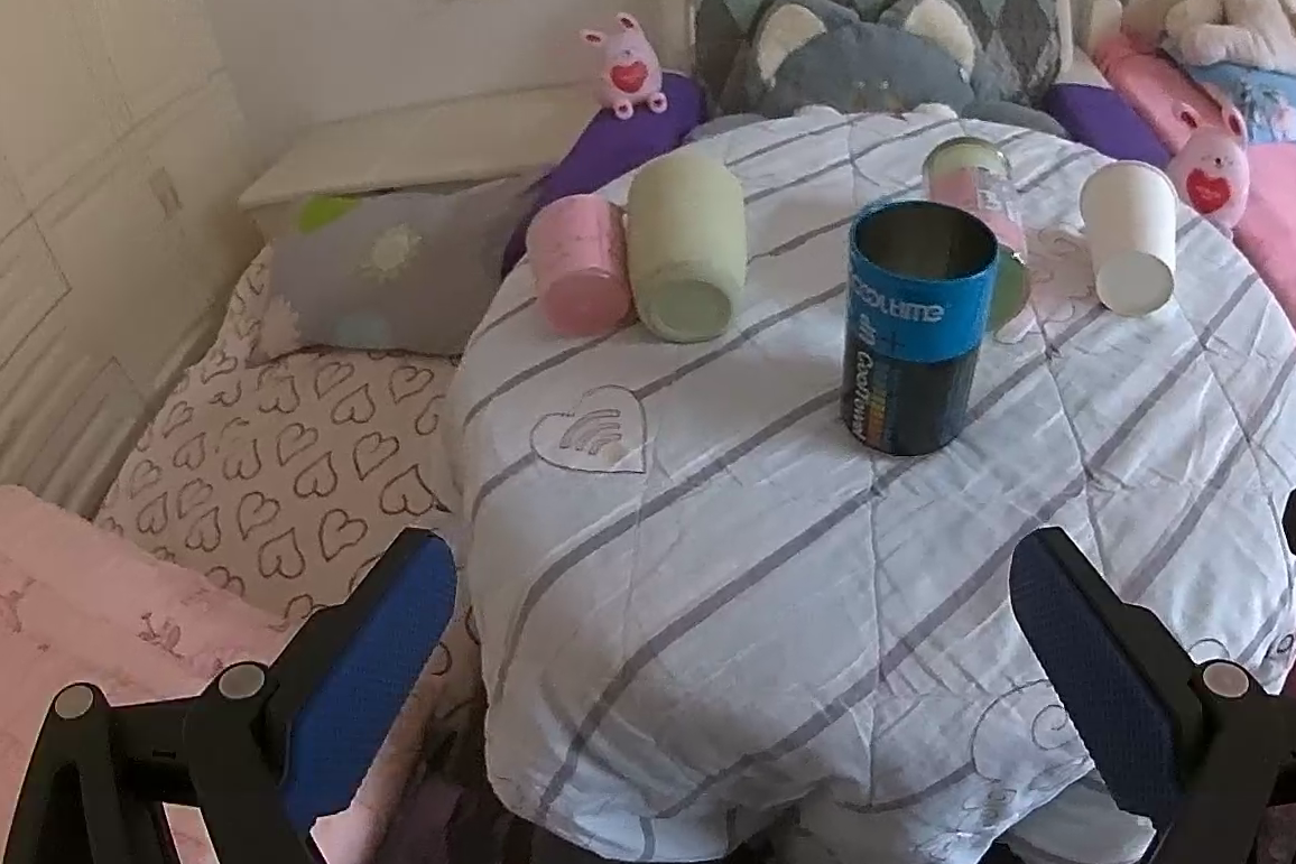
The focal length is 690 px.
In the real world, how wide is the pink cup located at 576,261 (millimeters)?
Answer: The estimated width of the pink cup located at 576,261 is 57 mm.
length the blue cup located at 918,340 please
Measure in millimeters.
Answer: The actual length of the blue cup located at 918,340 is close to 122 mm.
How far is the grey plush cat located at 857,59 to the round tabletop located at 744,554 (millimeters)?
Answer: The grey plush cat and the round tabletop are 921 mm apart.
Do you know how wide the blue cup located at 918,340 is (millimeters)?
Answer: Edge to edge, the blue cup located at 918,340 spans 63 mm.
Distance from camera: which is greater, the grey plush cat or the pale green cup located at 688,250?
Answer: As for the grey plush cat and the pale green cup located at 688,250, the farther away is the grey plush cat.
Depth estimate for the pink cup located at 576,261, please. Measure in millimeters.
Answer: The distance from the camera to the pink cup located at 576,261 is 399 mm.
